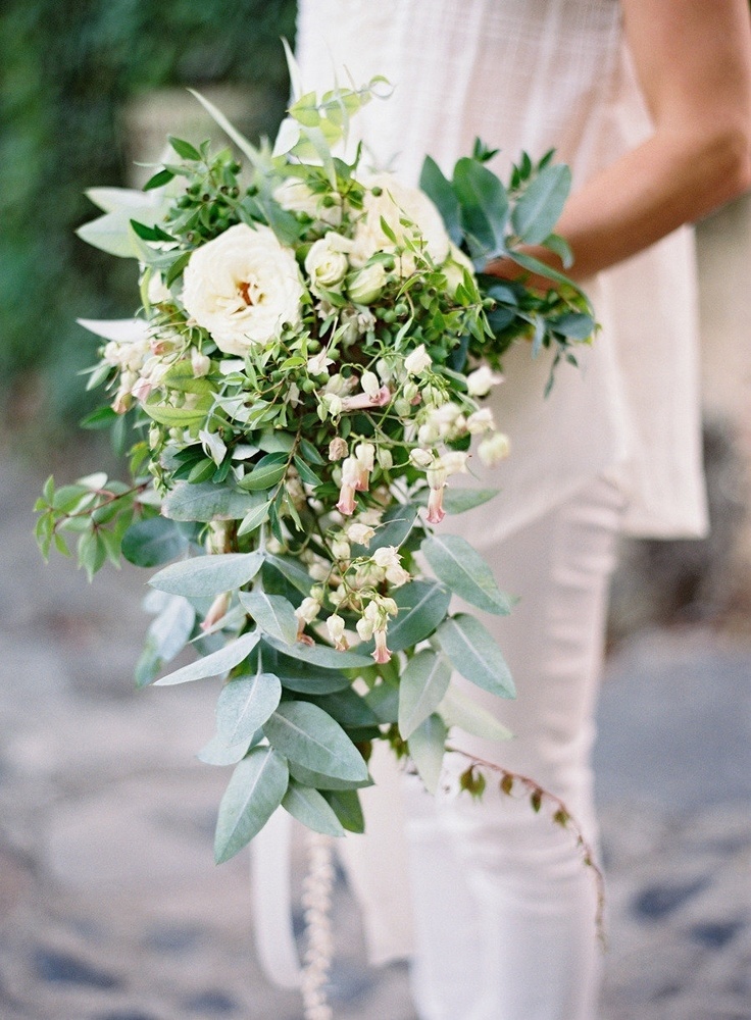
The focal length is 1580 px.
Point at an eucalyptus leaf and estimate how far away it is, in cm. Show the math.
Pixel: (208, 574)
Edge pixels: (151, 584), (262, 563)
Apparent size = √((262 − 151)² + (584 − 563)²) = 113 px
Real size ≈ 6.7 cm
Depth = focal length × real size ÷ apparent size = 1580 × 6.7 ÷ 113 = 93.7 cm
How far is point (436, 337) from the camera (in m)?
0.951
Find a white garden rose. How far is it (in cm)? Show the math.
Pixel: (243, 288)
Edge pixels: (232, 353), (256, 226)
Apparent size = √((256 − 232)² + (353 − 226)²) = 129 px
Real size ≈ 7.7 cm
Depth = focal length × real size ÷ apparent size = 1580 × 7.7 ÷ 129 = 94.3 cm
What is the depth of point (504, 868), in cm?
125.0
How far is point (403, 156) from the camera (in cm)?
116.1
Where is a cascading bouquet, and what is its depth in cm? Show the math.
Pixel: (312, 446)
Edge pixels: (294, 813), (331, 91)
Apparent size = √((331 − 294)² + (813 − 91)²) = 723 px
Real size ≈ 43.8 cm
Depth = focal length × real size ÷ apparent size = 1580 × 43.8 ÷ 723 = 95.7 cm
